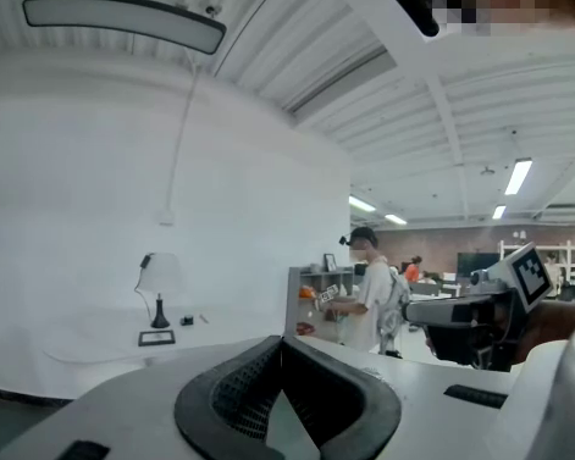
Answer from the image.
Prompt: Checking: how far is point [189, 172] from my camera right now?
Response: The camera sees point [189, 172] at a depth of 1127 millimetres.

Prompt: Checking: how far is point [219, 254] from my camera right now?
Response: The camera sees point [219, 254] at a depth of 1222 millimetres.

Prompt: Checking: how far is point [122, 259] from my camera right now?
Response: The camera sees point [122, 259] at a depth of 834 millimetres.

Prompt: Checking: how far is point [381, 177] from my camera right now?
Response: The camera sees point [381, 177] at a depth of 2924 millimetres.

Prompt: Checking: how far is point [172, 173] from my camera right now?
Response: The camera sees point [172, 173] at a depth of 1056 millimetres.

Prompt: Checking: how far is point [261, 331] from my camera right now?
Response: The camera sees point [261, 331] at a depth of 857 millimetres.

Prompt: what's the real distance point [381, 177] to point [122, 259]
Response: Point [381, 177] and point [122, 259] sit about 3452 millimetres from each other.

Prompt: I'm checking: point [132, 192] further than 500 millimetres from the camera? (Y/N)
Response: Y

